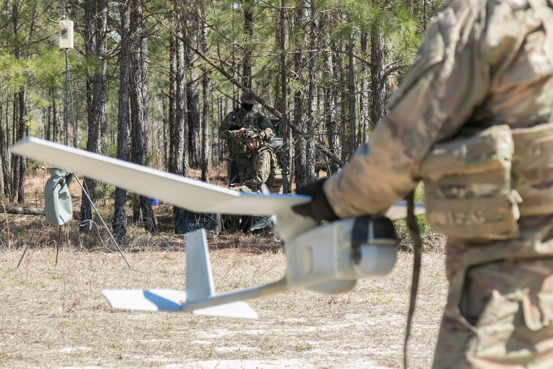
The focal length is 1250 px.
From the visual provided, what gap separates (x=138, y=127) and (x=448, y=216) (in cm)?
1825

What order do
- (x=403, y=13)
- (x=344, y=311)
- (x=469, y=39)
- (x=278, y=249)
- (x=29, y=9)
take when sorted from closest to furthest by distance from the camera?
(x=469, y=39) → (x=344, y=311) → (x=403, y=13) → (x=278, y=249) → (x=29, y=9)

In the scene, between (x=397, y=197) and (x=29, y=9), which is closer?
(x=397, y=197)

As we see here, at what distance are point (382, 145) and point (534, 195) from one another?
0.40m

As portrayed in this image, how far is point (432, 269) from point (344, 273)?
10.5 metres

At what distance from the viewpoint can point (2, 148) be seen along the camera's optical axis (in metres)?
30.3

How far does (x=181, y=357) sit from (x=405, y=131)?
17.3 ft

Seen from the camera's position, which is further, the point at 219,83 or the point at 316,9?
the point at 219,83

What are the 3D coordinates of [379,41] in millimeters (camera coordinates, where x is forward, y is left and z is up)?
(15609, -1290, 1792)

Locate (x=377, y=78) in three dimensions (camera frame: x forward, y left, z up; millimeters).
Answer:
(16234, -1320, 1374)

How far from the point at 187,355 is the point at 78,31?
52.7ft

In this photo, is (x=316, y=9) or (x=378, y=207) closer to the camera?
(x=378, y=207)

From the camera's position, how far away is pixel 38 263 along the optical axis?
1489cm

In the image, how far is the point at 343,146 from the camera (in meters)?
23.8

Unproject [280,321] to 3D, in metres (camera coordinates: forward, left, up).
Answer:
(10.12, -0.03, -1.11)

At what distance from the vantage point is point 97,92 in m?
20.8

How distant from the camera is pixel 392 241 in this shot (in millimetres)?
3479

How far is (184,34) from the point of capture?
18.4 metres

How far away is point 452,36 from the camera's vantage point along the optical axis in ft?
10.1

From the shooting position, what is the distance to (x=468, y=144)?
119 inches

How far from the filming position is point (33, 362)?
796cm

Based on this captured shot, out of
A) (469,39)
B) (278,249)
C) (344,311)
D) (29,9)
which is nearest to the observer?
(469,39)

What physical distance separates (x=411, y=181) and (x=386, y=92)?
13.9 metres
